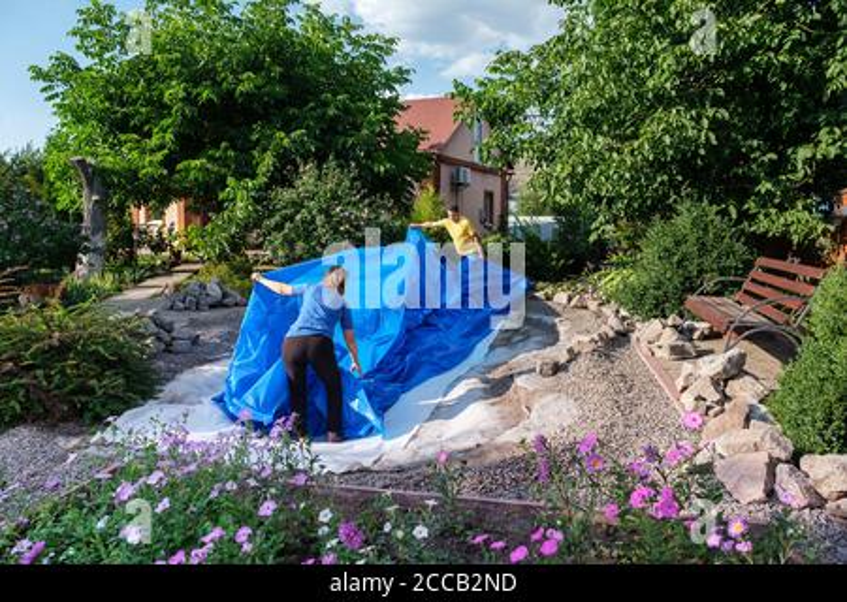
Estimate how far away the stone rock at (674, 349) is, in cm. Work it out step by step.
Edges: (653, 351), (695, 348)
Real size ≈ 37.5 cm
Size in pixels = √((695 - 653)² + (351 - 348)²) = 42 px
Focal length ≈ 700 px
Distance from the camera = focal length × real size / size in pixels = 700 × 37.5 / 42 = 625.0 cm
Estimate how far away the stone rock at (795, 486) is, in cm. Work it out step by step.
Edges: (779, 463), (810, 508)
Real size ≈ 26.8 cm
Size in pixels = √((810 - 779)² + (508 - 463)²) = 55 px
Distance from the camera = focal length × real size / size in pixels = 700 × 26.8 / 55 = 341.1 cm
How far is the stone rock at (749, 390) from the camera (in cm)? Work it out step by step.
Edges: (726, 383), (769, 391)
Real size ≈ 29.6 cm
Size in pixels = √((769 - 726)² + (391 - 383)²) = 44 px
Distance from the camera = focal length × real size / size in pixels = 700 × 29.6 / 44 = 470.9 cm
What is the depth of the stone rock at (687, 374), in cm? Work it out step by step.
Edges: (693, 360), (679, 393)
Real size ≈ 25.6 cm
Size in pixels = √((693 - 679)² + (393 - 360)²) = 36 px
Distance from the camera = focal length × real size / size in pixels = 700 × 25.6 / 36 = 497.8 cm
